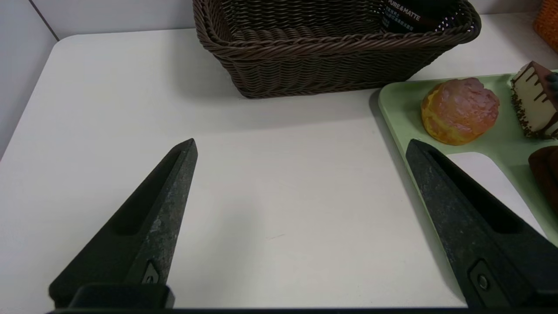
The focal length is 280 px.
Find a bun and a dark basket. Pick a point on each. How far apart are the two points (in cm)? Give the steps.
Bun: at (460, 109), depth ≈ 28.9 cm
Dark basket: at (331, 57), depth ≈ 28.0 cm
Offset across the image ≈ 14.5 cm
Depth offset = 28.9 - 28.0 = 0.9 cm
Straight-line distance = √(offset across the image² + depth offset²) = √(14.5² + 0.9²) = 14.5 cm
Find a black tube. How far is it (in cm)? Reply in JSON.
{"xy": [403, 18], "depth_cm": 30.8}
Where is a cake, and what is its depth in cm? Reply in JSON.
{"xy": [534, 103], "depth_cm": 32.3}
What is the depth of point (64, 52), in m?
0.392
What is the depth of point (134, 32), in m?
0.420
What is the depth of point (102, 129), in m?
0.321
